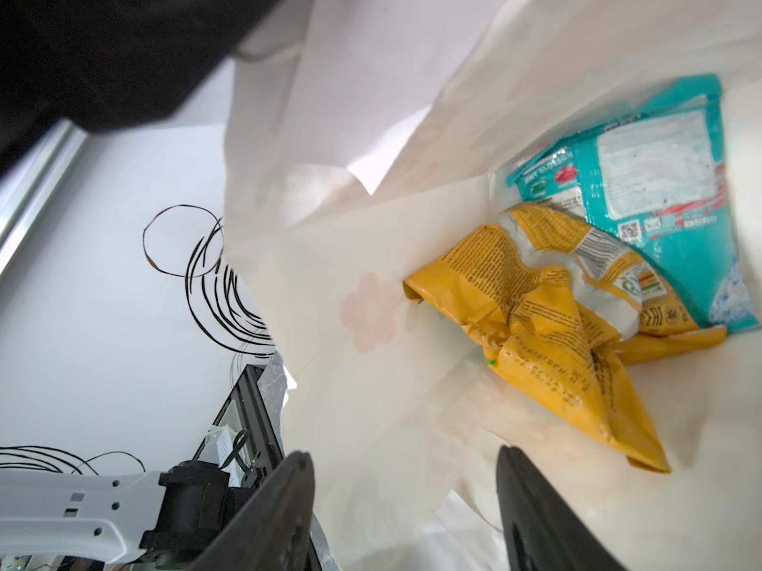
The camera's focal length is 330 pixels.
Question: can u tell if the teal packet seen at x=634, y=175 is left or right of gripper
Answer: right

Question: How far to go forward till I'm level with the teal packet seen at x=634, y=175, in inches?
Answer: about 5.7 inches

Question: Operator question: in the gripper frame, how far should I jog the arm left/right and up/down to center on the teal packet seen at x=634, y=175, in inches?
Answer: 5.5 inches to the right, then 2.1 inches up

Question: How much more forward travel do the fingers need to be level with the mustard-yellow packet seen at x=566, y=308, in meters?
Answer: about 0.094 meters

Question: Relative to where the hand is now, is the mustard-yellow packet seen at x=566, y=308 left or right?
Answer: right

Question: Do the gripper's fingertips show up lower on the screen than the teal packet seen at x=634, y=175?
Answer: yes

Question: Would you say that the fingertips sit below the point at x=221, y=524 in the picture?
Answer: no

